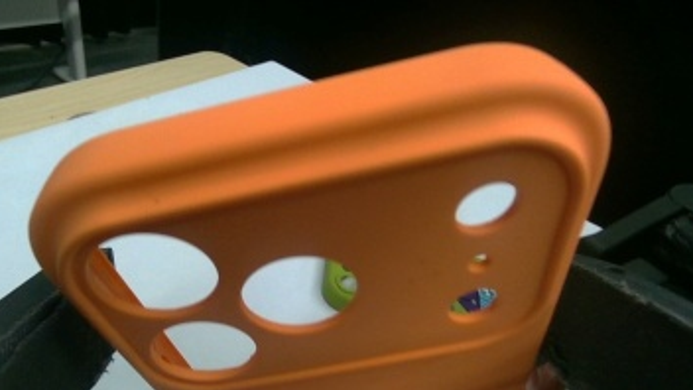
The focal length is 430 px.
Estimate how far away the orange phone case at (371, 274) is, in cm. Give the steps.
True size ≈ 6.6 cm
Edges: (109, 338), (582, 223)
Apparent size = sqrt((582 - 109)^2 + (338 - 223)^2) = 487 px
Depth = focal length * true size / apparent size = 430 * 6.6 / 487 = 5.8 cm
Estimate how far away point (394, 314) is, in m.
0.068
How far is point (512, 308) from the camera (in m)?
0.069
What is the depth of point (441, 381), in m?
0.083
